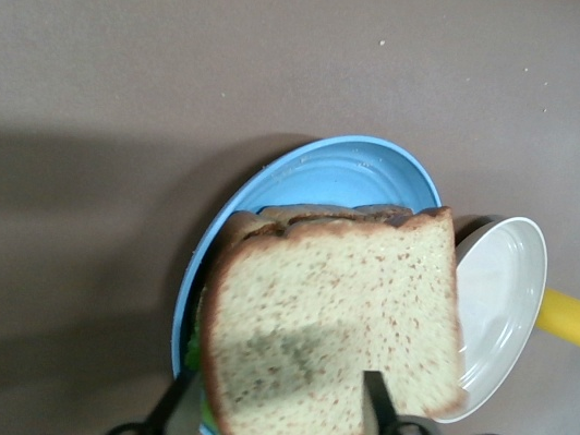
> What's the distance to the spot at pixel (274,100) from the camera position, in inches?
8.7 inches
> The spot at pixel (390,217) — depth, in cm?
22.0 centimetres
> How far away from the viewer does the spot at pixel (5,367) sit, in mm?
178 millimetres
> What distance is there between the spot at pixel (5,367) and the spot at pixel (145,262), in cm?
7.0 centimetres
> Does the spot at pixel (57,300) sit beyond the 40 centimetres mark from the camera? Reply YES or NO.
NO
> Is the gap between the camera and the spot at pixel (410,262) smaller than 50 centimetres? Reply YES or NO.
YES
